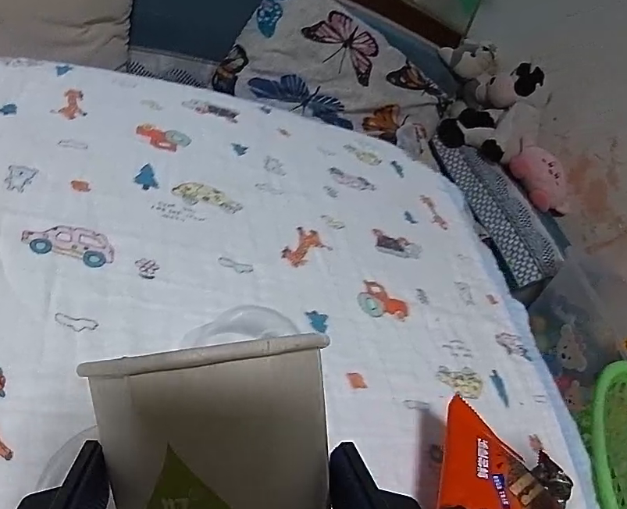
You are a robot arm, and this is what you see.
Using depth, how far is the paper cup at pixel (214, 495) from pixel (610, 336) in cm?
around 92.7 cm
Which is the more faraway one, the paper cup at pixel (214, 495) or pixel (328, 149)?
pixel (328, 149)
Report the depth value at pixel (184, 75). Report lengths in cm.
around 109.7 cm
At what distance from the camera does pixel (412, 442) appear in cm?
around 27.1 cm
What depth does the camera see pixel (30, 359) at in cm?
around 19.0 cm
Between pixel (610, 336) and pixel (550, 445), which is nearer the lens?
pixel (550, 445)
